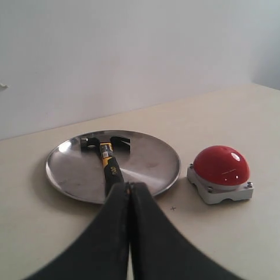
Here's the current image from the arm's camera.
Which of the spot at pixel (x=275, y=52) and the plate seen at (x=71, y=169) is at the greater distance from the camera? The spot at pixel (x=275, y=52).
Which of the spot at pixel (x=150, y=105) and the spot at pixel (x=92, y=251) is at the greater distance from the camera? The spot at pixel (x=150, y=105).
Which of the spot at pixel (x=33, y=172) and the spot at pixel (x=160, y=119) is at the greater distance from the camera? The spot at pixel (x=160, y=119).
